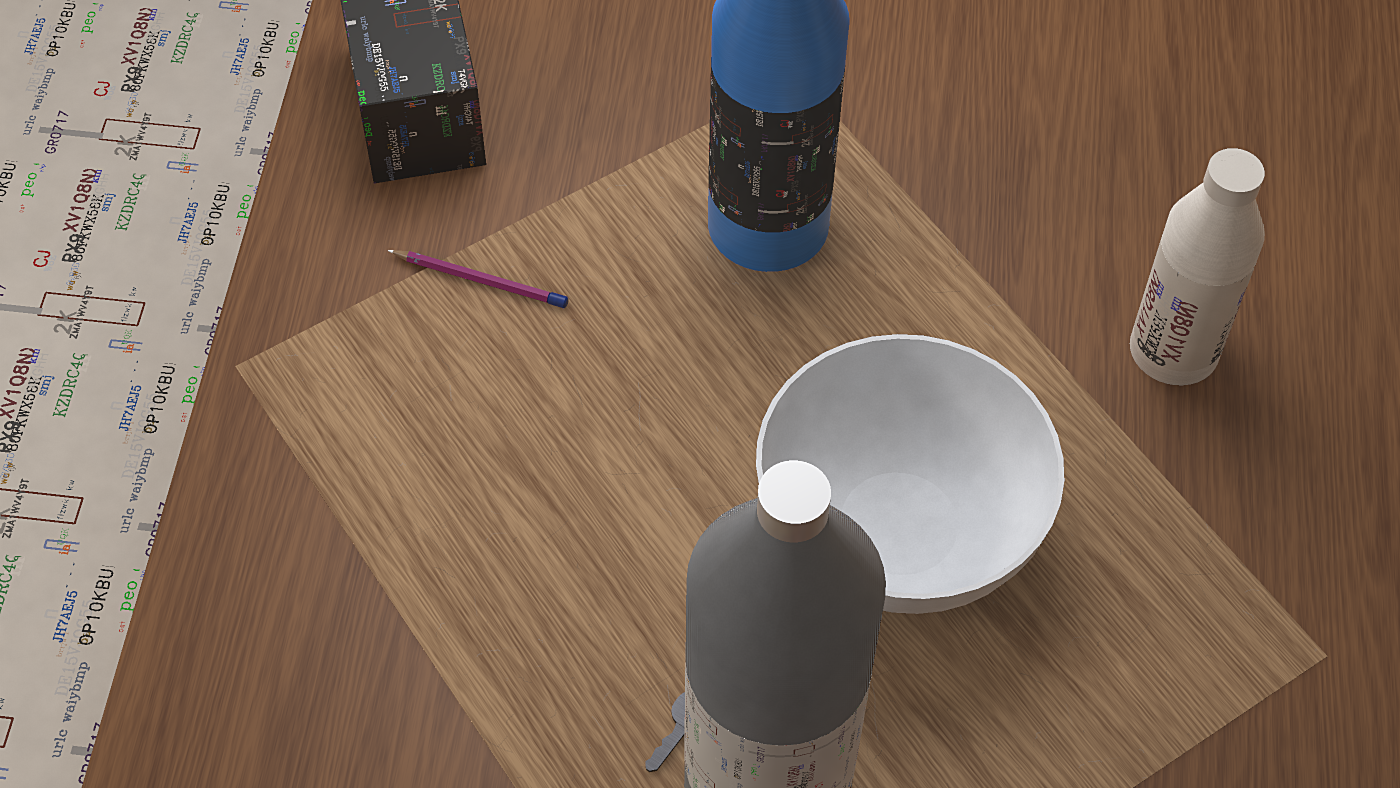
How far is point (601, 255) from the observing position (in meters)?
1.339

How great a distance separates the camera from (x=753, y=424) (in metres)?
1.274

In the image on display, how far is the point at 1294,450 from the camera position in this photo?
1268 mm

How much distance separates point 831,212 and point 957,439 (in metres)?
0.191

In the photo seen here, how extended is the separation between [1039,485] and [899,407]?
0.098 metres

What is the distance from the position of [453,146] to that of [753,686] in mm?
525

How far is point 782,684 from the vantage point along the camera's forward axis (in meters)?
0.942

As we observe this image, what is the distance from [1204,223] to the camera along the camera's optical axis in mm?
1182

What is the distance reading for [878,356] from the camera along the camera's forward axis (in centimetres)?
123.1

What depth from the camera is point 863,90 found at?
1.415 meters

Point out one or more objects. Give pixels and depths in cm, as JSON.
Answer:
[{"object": "box", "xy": [414, 86], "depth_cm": 131.3}]

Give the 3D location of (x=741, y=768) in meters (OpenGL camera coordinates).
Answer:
(0.020, -0.178, -1.028)

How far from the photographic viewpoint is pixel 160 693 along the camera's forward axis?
117.7 cm

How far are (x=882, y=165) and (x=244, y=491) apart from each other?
17.68 inches

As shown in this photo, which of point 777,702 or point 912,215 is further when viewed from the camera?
point 912,215

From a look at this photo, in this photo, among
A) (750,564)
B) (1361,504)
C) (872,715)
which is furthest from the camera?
(1361,504)

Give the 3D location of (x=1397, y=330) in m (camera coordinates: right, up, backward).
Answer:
(0.423, 0.039, -1.316)

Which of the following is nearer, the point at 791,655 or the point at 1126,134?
the point at 791,655
